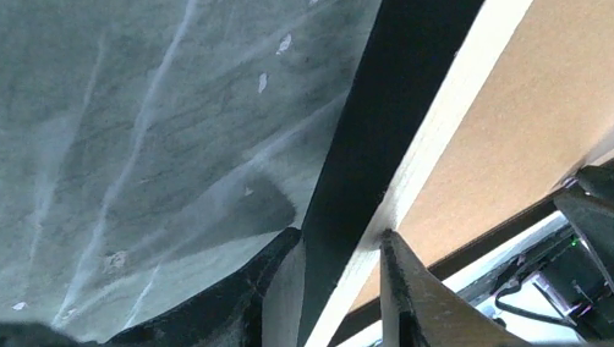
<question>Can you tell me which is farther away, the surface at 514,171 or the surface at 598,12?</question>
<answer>surface at 514,171</answer>
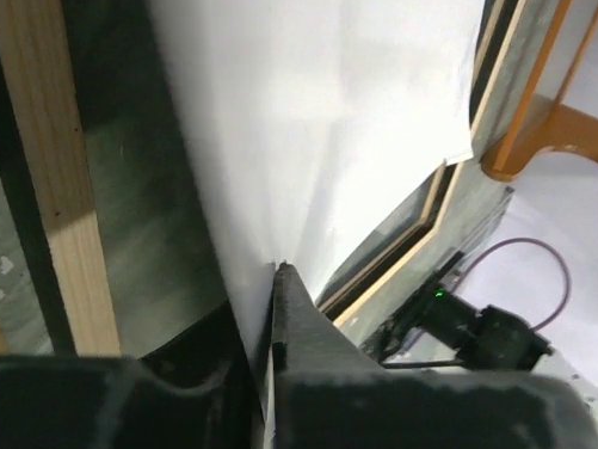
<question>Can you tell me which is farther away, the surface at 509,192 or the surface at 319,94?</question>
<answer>surface at 509,192</answer>
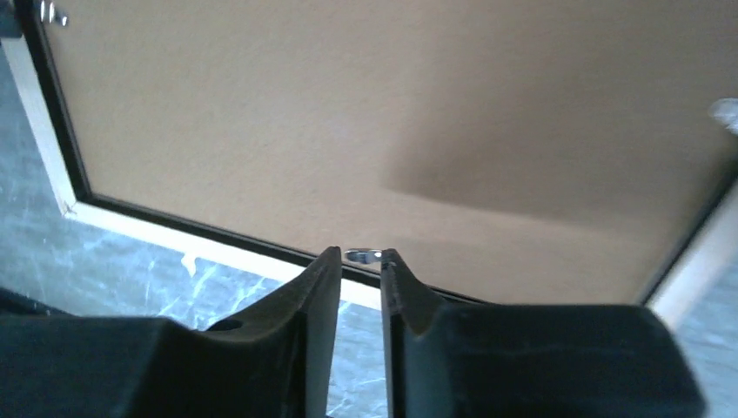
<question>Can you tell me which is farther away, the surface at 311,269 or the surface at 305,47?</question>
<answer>surface at 305,47</answer>
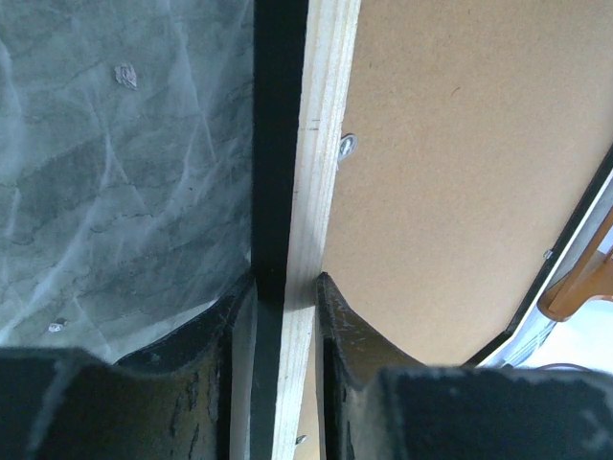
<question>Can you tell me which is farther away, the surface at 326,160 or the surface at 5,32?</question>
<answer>surface at 326,160</answer>
